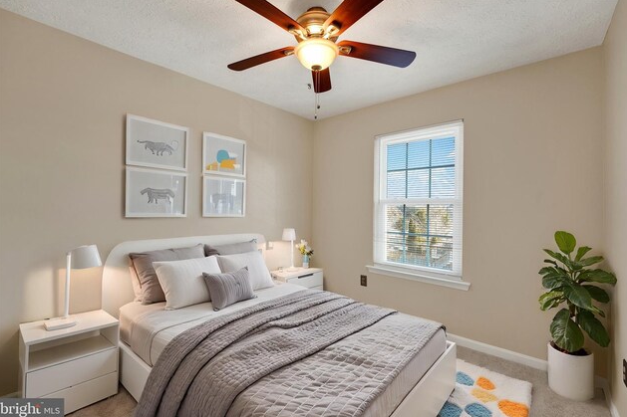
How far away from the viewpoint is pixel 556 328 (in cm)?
219

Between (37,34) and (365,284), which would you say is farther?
(365,284)

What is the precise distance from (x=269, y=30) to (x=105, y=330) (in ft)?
8.34

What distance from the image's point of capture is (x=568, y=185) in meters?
2.51

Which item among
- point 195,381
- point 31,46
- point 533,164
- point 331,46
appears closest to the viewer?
point 195,381

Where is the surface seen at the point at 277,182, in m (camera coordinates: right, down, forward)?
(-0.46, -0.33, 3.96)

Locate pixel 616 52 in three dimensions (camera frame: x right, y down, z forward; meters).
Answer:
(1.97, -1.02, 2.01)

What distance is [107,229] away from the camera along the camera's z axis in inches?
101

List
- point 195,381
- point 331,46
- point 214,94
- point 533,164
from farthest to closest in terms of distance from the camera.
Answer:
point 214,94
point 533,164
point 331,46
point 195,381

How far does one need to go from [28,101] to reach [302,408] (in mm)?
2707

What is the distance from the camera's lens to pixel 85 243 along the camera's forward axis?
2.43 meters

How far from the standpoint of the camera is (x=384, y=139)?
147 inches

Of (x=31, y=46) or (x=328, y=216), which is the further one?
(x=328, y=216)

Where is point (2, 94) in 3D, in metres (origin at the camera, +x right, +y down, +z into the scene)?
(-2.11, -0.78, 2.11)

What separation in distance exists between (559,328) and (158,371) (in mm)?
2634

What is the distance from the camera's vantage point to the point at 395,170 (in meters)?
3.67

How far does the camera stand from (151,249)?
279 cm

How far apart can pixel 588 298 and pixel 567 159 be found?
3.70ft

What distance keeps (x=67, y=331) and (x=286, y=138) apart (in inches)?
116

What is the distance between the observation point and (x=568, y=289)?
7.03 feet

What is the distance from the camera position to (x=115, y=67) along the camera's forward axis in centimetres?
260

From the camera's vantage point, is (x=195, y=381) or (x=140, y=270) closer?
(x=195, y=381)

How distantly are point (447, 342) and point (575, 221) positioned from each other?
144 cm
